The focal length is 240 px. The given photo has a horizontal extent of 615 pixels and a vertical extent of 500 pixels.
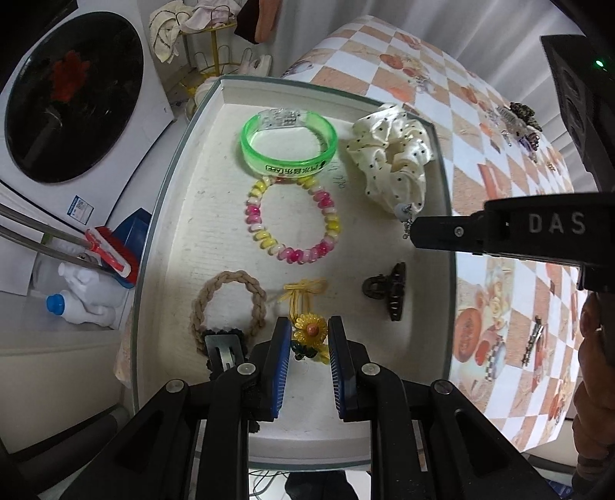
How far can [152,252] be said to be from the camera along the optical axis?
126mm

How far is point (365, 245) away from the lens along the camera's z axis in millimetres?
176

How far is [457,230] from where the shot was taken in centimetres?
10.2

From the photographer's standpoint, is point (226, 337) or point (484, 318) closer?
point (226, 337)

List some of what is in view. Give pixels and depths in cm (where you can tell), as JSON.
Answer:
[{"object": "green bangle", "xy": [288, 146]}, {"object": "braided beige band", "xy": [227, 308]}, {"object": "shallow grey-rimmed tray", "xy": [162, 215], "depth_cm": 13.1}, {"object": "sunflower hair tie", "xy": [310, 327]}, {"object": "pink-and-yellow coil bracelet", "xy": [292, 223]}]

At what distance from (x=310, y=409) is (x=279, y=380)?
0.095 meters

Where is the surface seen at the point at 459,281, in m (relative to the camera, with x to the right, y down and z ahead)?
(0.142, 0.018, 0.194)

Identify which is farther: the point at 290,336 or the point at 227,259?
the point at 227,259

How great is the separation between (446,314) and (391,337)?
0.150ft

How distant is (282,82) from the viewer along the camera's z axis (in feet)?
0.540

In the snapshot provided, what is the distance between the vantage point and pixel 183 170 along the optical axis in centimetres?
14.8

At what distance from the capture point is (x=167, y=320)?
0.466 ft

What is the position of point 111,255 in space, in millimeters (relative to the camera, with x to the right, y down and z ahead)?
(-532, -19, 469)

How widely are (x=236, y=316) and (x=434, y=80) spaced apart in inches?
17.72

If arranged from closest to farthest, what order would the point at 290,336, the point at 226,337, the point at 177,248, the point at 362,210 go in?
1. the point at 290,336
2. the point at 226,337
3. the point at 177,248
4. the point at 362,210

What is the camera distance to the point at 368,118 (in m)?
0.154

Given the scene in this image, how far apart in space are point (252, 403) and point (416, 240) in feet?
0.395

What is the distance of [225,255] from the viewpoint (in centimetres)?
15.7
